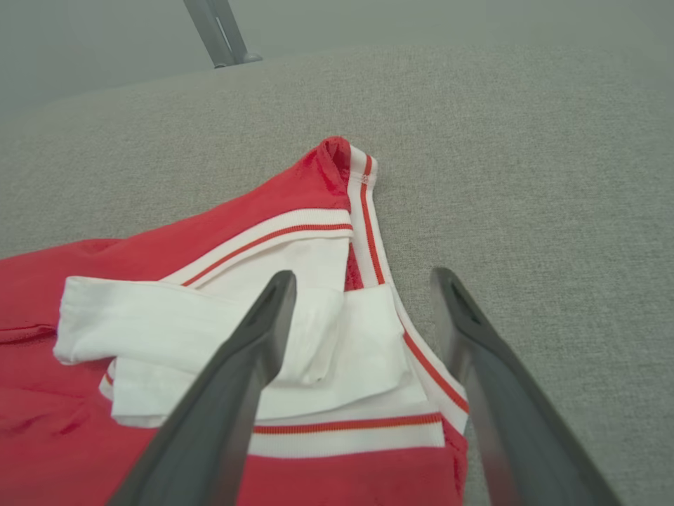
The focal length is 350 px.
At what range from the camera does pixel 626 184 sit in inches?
7.74

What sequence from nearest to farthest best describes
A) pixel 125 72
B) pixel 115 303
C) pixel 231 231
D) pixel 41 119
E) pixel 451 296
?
pixel 451 296, pixel 115 303, pixel 231 231, pixel 41 119, pixel 125 72

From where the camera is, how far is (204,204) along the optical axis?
0.237 m

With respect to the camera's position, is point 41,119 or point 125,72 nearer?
point 41,119

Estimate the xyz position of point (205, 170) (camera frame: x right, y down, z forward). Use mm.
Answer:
(-97, -61, 259)

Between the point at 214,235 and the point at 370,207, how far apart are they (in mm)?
92

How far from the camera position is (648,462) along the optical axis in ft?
0.418

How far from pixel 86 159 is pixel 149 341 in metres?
0.226

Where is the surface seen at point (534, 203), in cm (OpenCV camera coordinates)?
(11.6, -2.9, 19.7)

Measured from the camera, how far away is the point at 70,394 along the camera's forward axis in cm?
17.8

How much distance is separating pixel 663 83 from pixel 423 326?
0.287m

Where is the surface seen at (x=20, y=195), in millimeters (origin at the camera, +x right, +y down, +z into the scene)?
(-263, -47, 287)

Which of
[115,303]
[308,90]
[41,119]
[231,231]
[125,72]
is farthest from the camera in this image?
[125,72]

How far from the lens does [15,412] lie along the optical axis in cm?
17.3

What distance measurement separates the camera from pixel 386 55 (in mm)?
321

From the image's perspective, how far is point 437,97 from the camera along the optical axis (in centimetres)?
26.8

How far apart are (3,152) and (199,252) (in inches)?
12.25

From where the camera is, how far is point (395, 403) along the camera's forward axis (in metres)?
0.142

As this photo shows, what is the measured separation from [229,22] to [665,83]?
2.139 ft

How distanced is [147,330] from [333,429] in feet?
0.310

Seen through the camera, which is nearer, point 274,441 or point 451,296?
point 451,296

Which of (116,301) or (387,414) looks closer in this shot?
(387,414)

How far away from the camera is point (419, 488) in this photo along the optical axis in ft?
0.437
